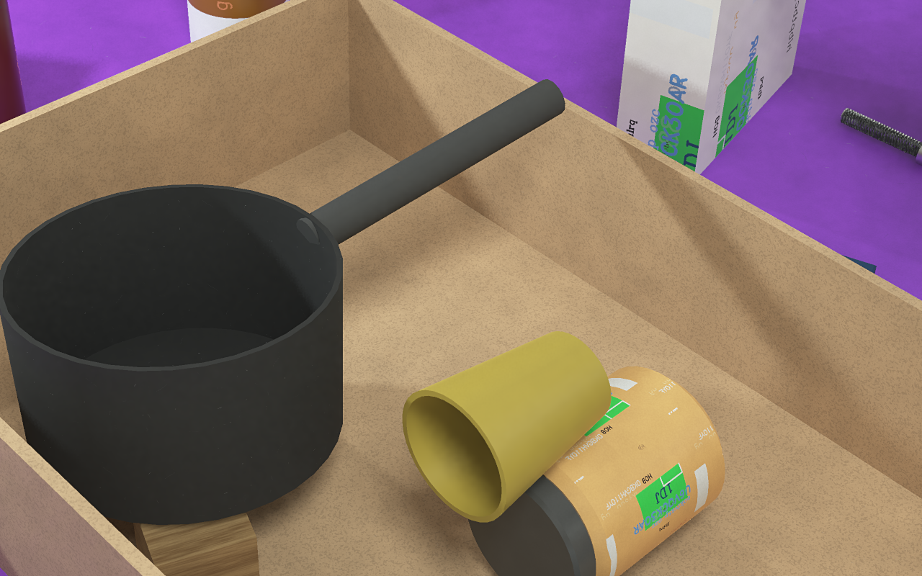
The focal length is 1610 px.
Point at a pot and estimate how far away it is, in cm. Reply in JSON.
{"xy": [202, 307], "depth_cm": 91.0}
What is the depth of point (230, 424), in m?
0.759
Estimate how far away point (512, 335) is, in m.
0.976
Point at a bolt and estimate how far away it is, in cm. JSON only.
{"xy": [882, 133], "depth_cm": 114.0}
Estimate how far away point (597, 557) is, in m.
0.777
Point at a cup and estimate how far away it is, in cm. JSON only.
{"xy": [512, 417], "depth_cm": 72.6}
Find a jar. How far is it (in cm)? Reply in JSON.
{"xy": [613, 486], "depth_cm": 77.8}
